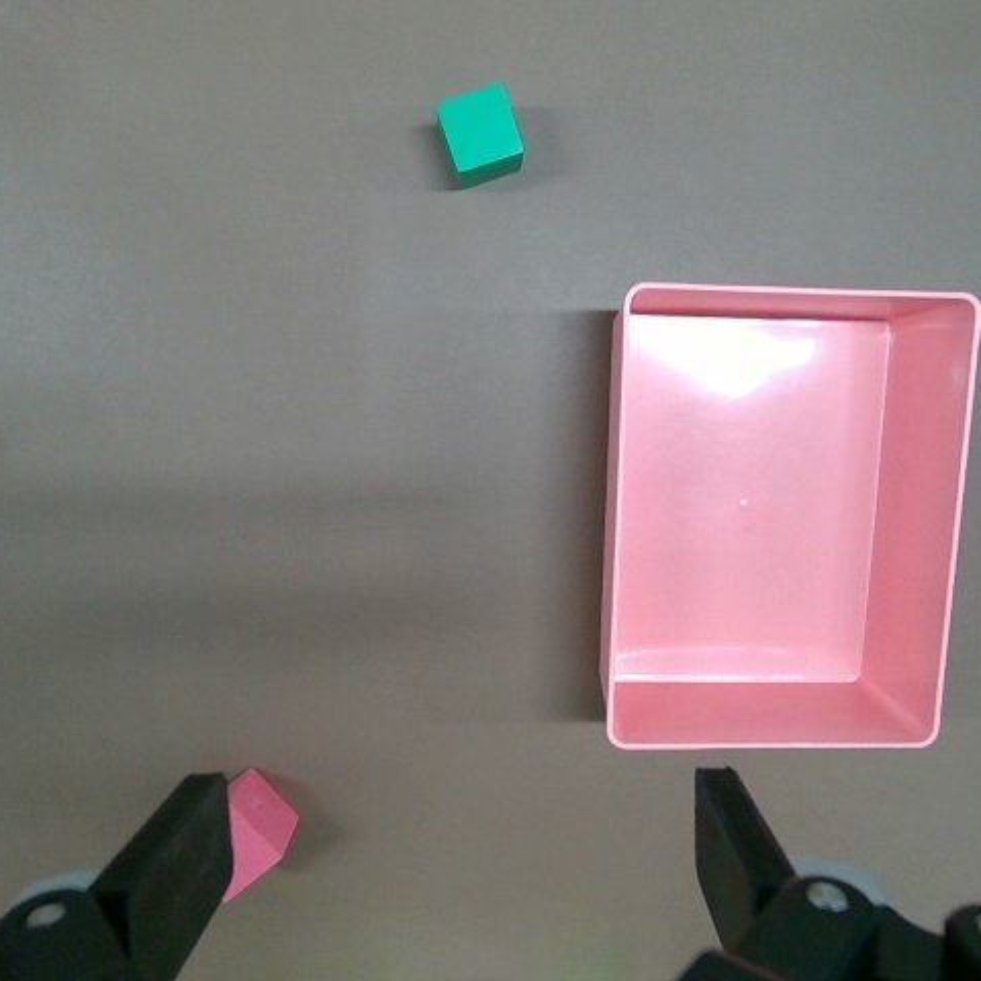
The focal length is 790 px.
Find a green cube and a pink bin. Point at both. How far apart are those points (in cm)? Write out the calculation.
Green cube: at (479, 133), depth ≈ 54.3 cm
Pink bin: at (777, 718), depth ≈ 59.7 cm
Offset in the image plane ≈ 47.4 cm
Depth offset = 59.7 - 54.3 = 5.4 cm
Straight-line distance = √(offset in the image plane² + depth offset²) = √(47.4² + 5.4²) = 47.7 cm
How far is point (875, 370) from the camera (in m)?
0.62
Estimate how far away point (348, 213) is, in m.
0.59
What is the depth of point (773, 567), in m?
0.64
